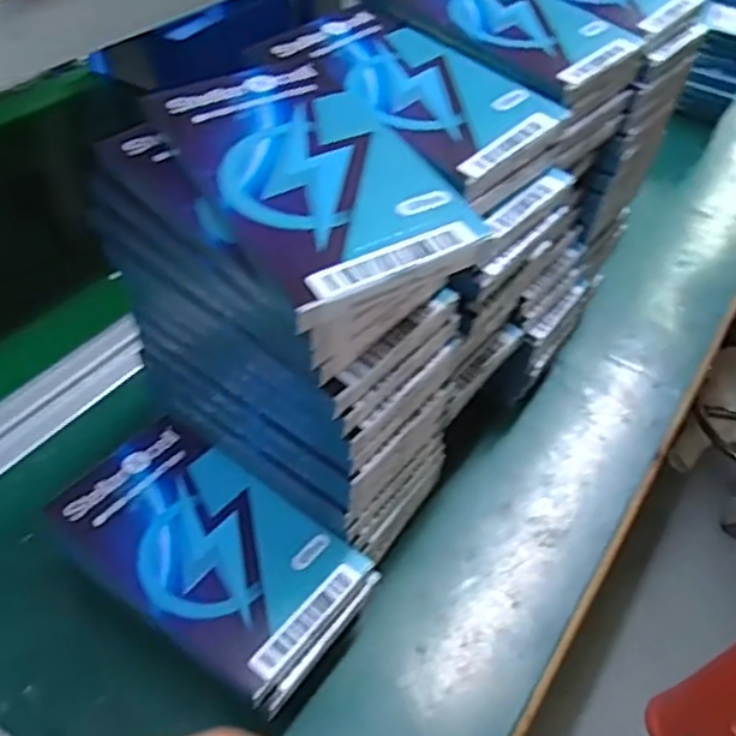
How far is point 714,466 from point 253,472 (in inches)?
49.48

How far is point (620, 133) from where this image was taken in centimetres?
42.6

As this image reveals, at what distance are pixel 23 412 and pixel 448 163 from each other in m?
0.29

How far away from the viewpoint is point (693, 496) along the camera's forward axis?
4.515 feet

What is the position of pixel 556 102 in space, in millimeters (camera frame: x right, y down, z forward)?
(86, -121, 347)

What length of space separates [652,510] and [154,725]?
1181 mm

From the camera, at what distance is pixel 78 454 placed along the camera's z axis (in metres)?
0.44

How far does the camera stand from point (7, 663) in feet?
1.16

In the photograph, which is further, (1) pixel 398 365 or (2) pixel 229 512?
(2) pixel 229 512

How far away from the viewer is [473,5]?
39.1cm

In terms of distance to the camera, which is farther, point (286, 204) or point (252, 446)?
point (252, 446)

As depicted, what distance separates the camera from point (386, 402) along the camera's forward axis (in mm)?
309

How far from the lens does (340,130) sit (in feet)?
0.97

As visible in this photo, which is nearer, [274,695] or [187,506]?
[274,695]

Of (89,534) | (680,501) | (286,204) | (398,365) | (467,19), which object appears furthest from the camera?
(680,501)

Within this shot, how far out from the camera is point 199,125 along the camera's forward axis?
0.29 metres

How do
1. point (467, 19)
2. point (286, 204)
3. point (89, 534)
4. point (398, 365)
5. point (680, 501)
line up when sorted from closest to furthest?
point (286, 204), point (398, 365), point (89, 534), point (467, 19), point (680, 501)

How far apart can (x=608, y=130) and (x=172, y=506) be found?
0.30 meters

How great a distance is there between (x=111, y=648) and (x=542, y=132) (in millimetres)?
317

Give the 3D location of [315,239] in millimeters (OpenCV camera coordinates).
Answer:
(-17, -43, 253)

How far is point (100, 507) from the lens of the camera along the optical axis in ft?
1.14

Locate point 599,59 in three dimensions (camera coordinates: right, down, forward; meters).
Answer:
(0.113, -0.150, 0.369)

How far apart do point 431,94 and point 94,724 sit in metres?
0.32
